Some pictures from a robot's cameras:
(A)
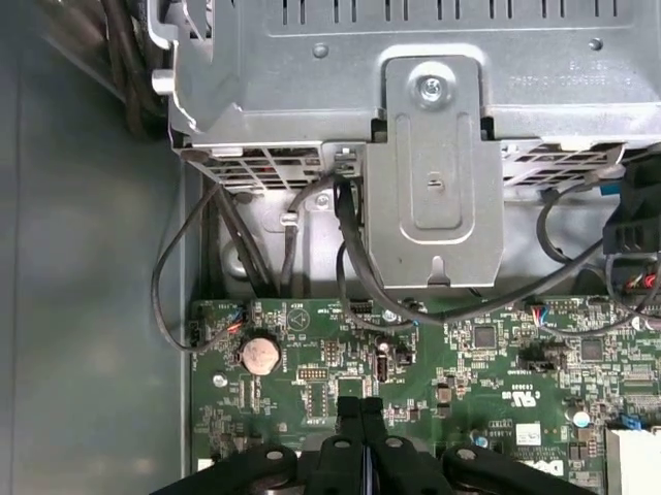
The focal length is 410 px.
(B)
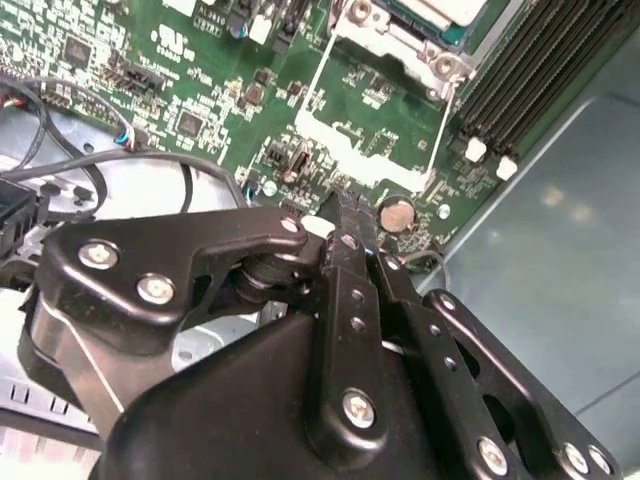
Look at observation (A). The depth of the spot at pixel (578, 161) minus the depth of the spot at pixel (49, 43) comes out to 55mm.
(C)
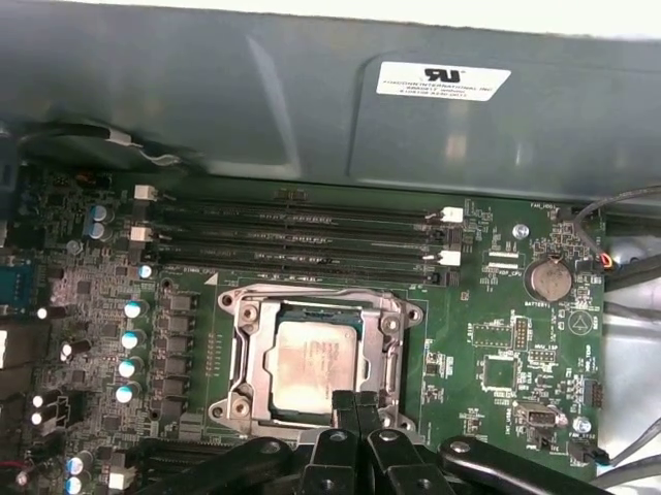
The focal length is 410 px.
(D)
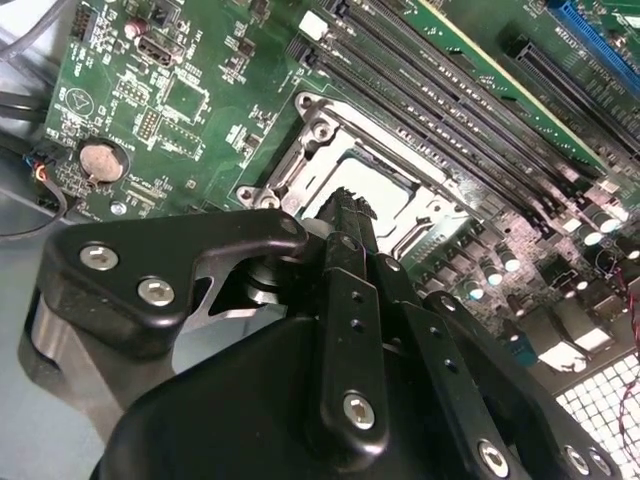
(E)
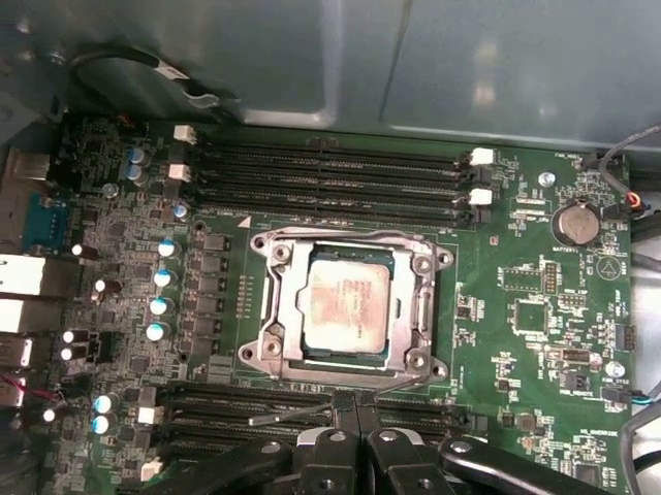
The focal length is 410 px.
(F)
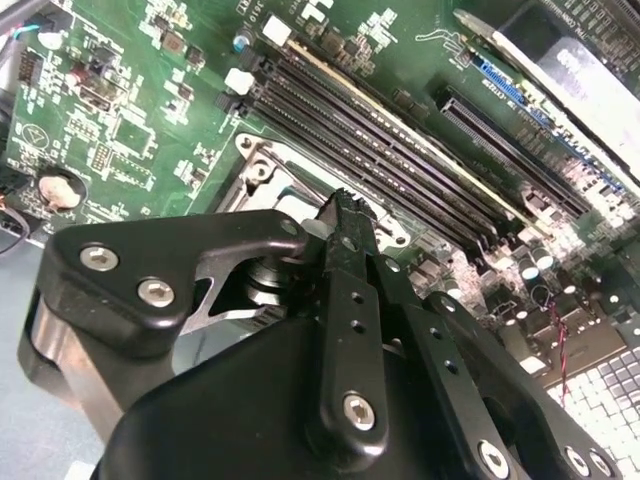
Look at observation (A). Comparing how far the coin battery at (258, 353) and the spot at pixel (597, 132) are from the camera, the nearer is the spot at pixel (597, 132).
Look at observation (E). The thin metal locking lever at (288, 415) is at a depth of 192mm.
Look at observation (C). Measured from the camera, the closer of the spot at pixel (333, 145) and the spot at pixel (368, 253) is the spot at pixel (333, 145).
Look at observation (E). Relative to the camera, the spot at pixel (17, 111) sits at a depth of 161mm.
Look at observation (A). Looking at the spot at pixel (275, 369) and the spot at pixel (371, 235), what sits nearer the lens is the spot at pixel (371, 235).
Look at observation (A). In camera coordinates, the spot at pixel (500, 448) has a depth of 220mm.
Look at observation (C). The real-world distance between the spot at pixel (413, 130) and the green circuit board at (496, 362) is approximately 131mm.
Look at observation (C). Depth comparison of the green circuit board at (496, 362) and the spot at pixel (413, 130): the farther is the green circuit board at (496, 362).
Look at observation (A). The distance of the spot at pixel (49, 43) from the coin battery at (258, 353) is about 160mm.
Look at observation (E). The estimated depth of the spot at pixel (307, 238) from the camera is 208mm.
